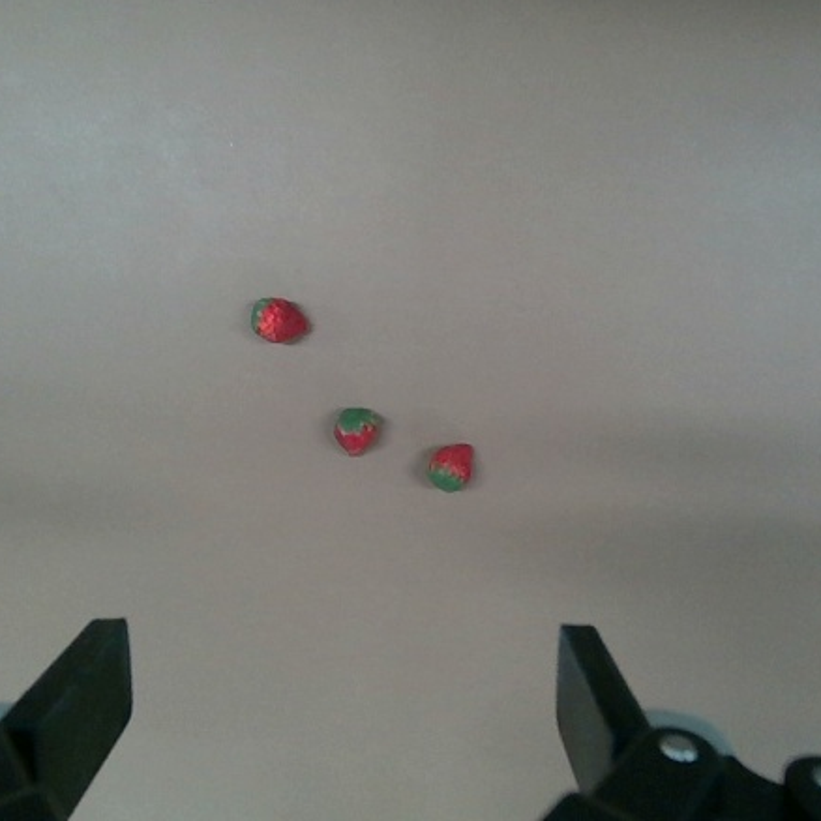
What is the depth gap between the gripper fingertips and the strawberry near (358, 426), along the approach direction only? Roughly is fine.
36 cm or so.

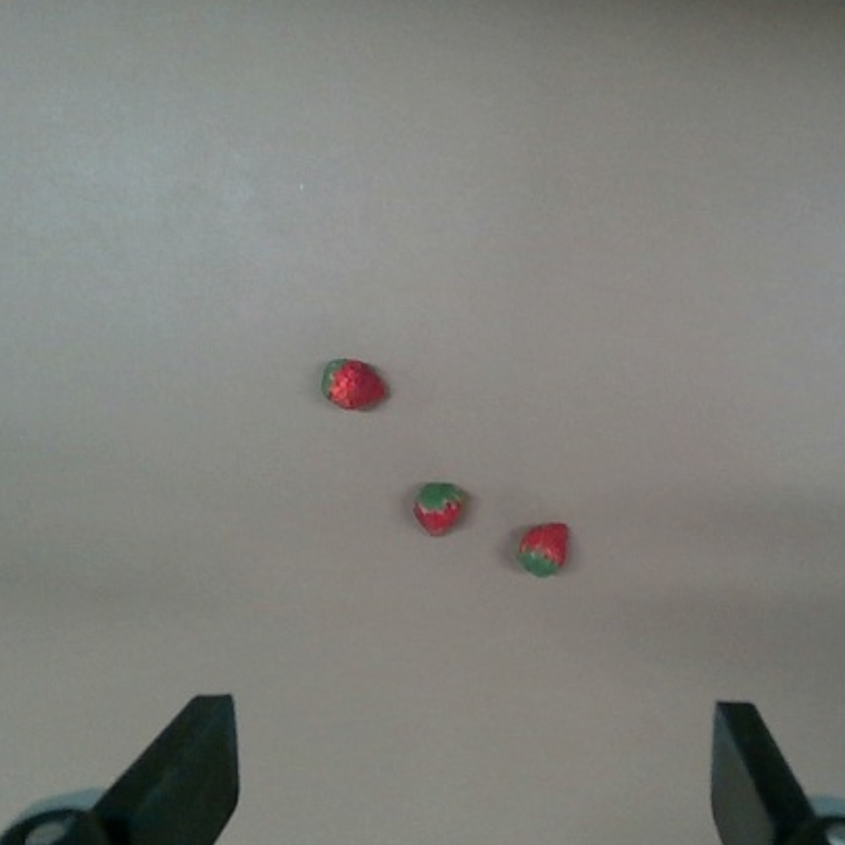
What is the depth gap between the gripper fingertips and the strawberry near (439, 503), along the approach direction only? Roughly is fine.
36 cm or so.

